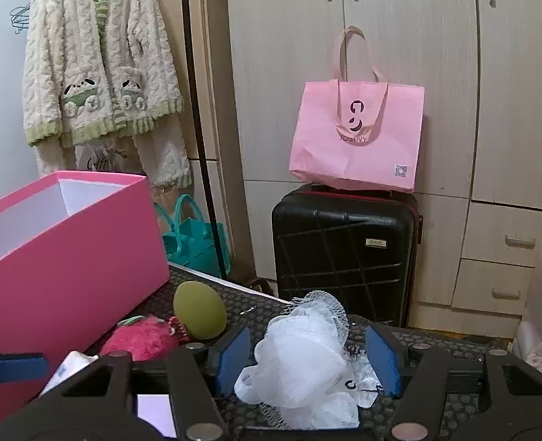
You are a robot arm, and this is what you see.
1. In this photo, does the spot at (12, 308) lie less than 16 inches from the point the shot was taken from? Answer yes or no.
yes
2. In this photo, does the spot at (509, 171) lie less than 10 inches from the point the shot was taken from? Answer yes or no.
no
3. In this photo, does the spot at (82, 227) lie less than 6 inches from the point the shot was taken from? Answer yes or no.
no
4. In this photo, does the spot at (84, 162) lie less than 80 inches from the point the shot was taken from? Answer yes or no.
yes
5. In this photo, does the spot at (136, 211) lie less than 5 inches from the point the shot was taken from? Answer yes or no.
no
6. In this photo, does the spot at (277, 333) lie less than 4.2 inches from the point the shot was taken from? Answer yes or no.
no
